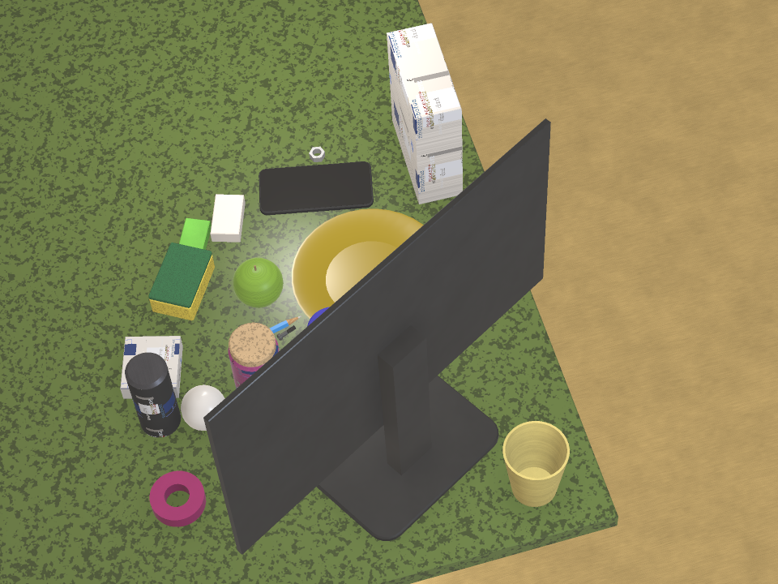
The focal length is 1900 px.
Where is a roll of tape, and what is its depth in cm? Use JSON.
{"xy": [183, 511], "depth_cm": 237.1}
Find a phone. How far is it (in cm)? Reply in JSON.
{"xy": [315, 188], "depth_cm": 264.2}
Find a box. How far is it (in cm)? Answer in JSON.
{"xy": [425, 113], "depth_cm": 247.2}
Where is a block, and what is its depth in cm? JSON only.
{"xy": [195, 233], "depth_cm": 259.8}
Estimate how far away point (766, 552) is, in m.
3.17
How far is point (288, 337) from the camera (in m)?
2.52
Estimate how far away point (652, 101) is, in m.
3.69
